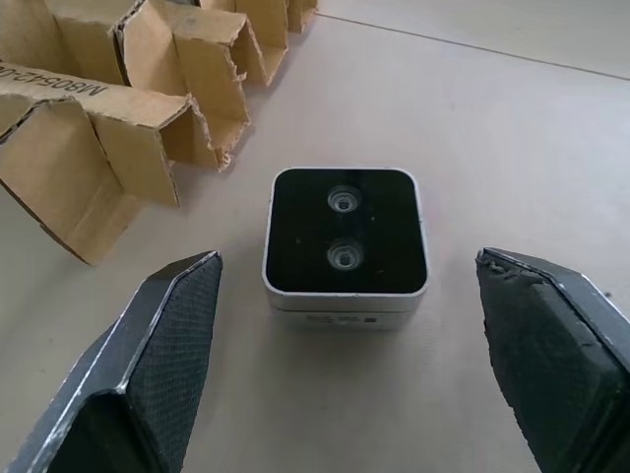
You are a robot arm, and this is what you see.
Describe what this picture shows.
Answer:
Two dark gripper fingers are on either side of a small silver device with a glossy black top and two round lenses, on a pale surface with folded brown cardboard at the upper left.
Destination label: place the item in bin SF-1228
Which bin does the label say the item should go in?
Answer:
The item should go in bin SF-1228.
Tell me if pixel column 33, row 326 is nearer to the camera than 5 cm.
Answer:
No.
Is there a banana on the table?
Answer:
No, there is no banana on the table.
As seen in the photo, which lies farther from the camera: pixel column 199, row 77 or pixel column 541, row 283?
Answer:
Pixel column 199, row 77.
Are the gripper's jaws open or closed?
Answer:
The gripper's jaws are open.
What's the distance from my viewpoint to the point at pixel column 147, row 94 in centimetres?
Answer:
Around 11.1 cm.
